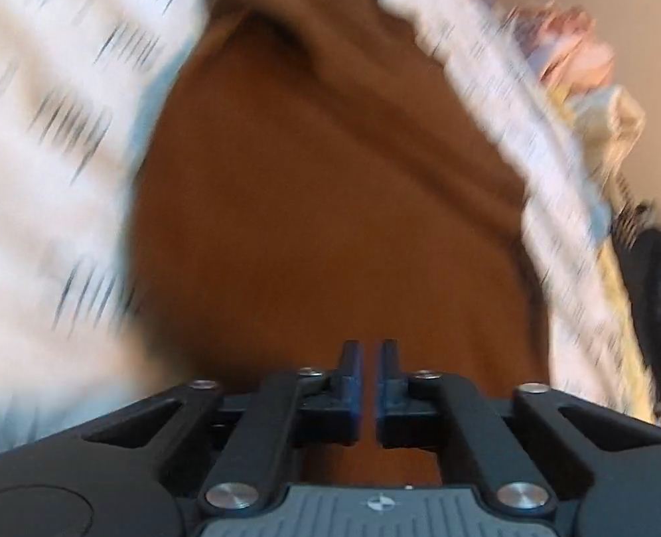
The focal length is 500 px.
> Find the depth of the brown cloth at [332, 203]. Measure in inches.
About 10.3in.
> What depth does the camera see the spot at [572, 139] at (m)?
0.821m from the camera.
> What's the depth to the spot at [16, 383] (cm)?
The spot at [16, 383] sits about 12.0cm away.
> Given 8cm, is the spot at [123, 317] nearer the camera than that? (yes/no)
No.
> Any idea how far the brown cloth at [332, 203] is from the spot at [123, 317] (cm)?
I'd say 13.7cm.
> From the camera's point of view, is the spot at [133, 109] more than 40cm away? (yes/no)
No.
